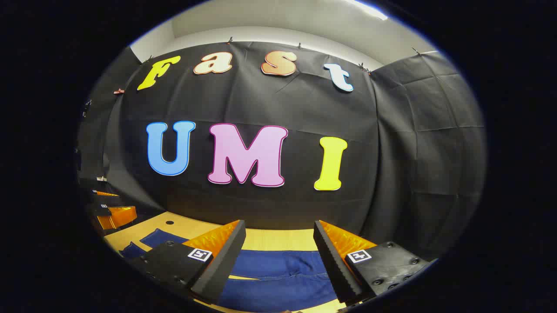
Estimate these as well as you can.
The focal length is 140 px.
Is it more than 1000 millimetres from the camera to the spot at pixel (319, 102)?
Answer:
no
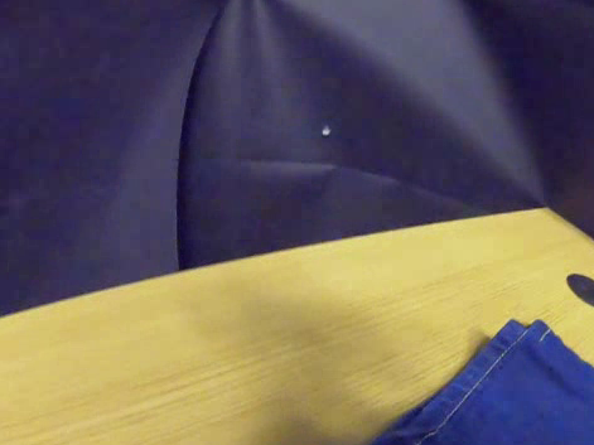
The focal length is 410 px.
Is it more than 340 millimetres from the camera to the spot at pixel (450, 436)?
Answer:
no
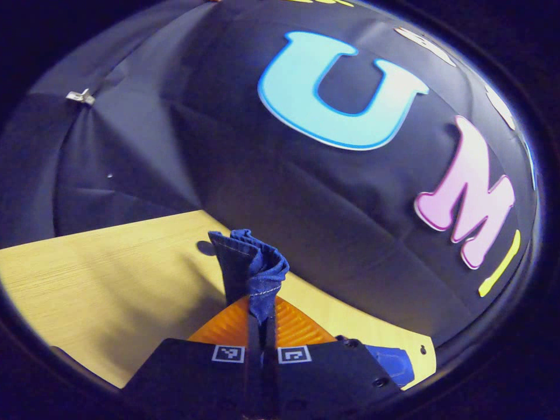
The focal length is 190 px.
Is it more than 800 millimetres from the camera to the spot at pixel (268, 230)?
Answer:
no
